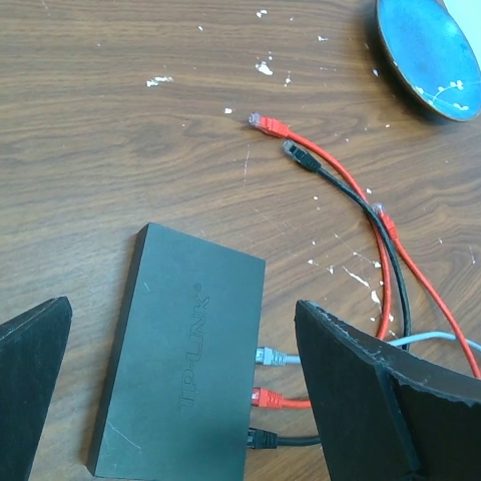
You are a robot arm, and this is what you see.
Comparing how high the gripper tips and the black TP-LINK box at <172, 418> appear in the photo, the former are higher.
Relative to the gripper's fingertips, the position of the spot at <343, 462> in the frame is lower.
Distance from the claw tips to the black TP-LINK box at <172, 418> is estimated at 5.1in.
